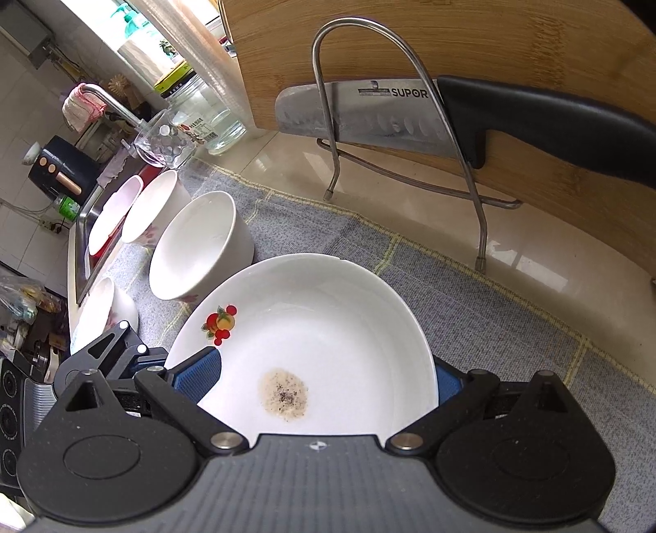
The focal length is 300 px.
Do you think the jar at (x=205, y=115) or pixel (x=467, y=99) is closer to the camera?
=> pixel (x=467, y=99)
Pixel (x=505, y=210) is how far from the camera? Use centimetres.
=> 18.1
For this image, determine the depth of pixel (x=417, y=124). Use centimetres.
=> 14.0
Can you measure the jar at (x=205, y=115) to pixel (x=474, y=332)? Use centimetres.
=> 41.1
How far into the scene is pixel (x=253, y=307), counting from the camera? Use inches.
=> 7.0
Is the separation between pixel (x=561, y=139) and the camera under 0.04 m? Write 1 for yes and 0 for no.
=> 0
